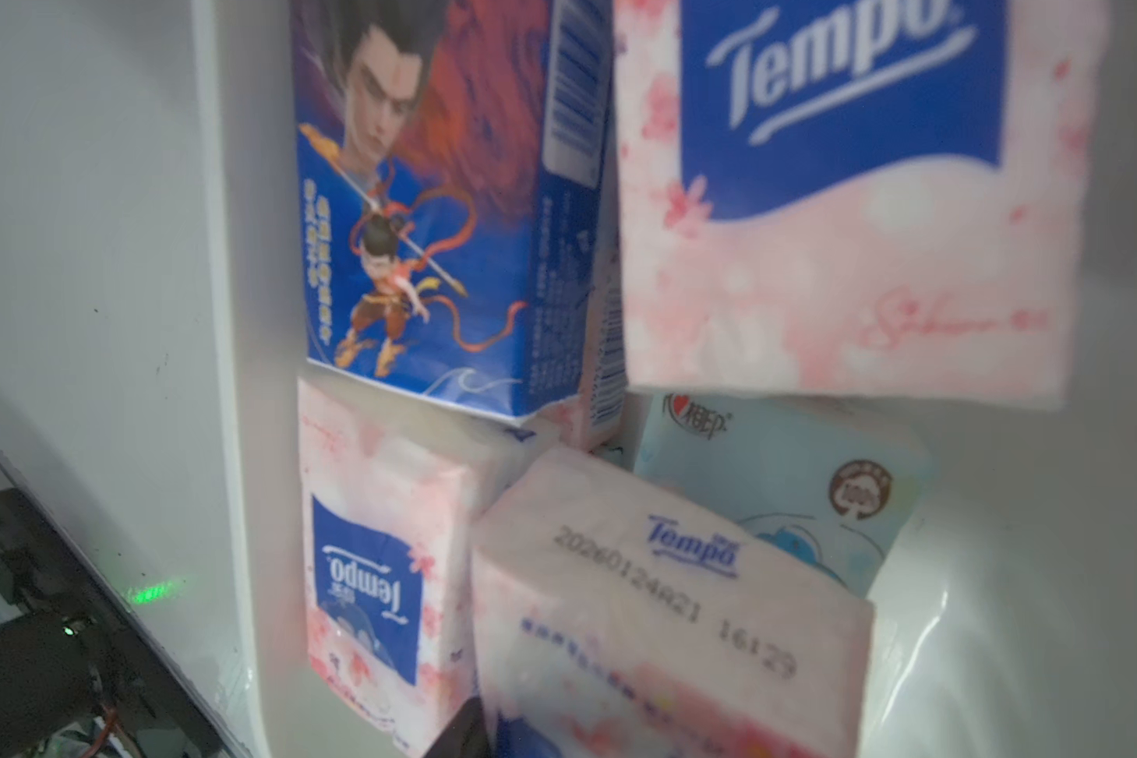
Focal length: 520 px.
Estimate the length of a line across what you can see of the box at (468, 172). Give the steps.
Real size ≈ 5.2 cm
Endpoints: (300, 172), (601, 172)
Apparent size = 601 − 300 = 301 px
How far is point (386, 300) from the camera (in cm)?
8.9
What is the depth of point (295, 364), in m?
0.109
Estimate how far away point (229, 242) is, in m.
0.097
